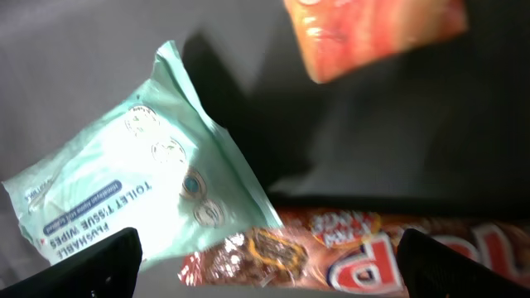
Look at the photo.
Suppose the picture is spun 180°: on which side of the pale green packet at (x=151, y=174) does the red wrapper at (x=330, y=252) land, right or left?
Left.
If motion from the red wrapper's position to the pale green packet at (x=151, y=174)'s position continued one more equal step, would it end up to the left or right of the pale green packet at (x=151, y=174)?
Left.
